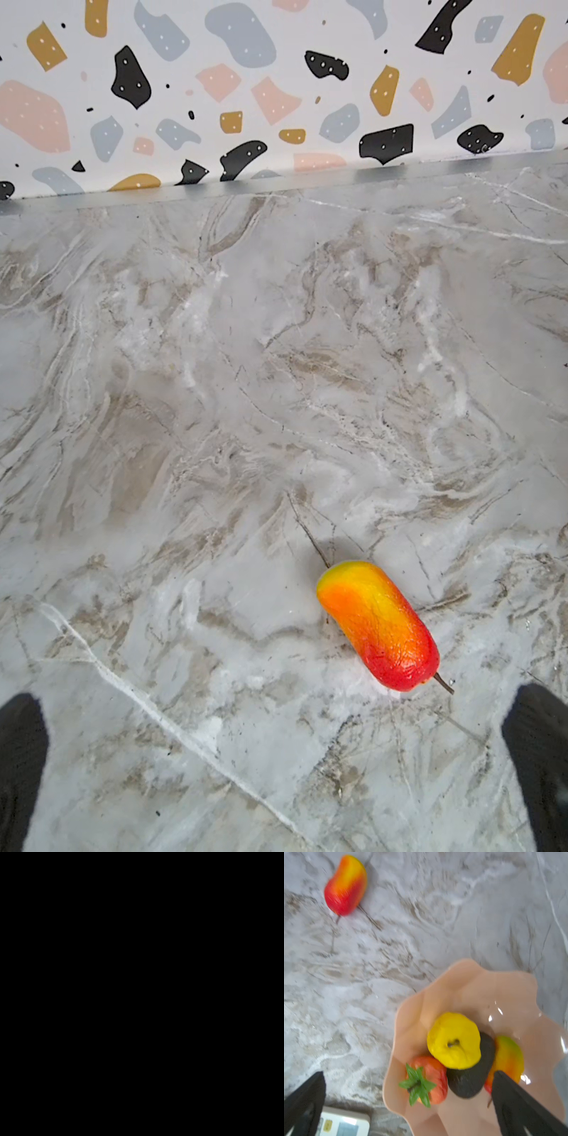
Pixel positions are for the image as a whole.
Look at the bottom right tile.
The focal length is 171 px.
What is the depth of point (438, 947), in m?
0.282
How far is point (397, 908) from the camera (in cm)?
27.7
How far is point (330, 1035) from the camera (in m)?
0.253
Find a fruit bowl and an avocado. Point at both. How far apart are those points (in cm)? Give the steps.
Fruit bowl: pixel (472, 979), depth ≈ 24.2 cm
Avocado: pixel (466, 1082), depth ≈ 22.3 cm
Difference in the image plane ≈ 12.7 cm
Depth difference = 24.2 − 22.3 = 1.9 cm
Distance = √(difference in the image plane² + depth difference²) = √(12.7² + 1.9²) = 12.8 cm
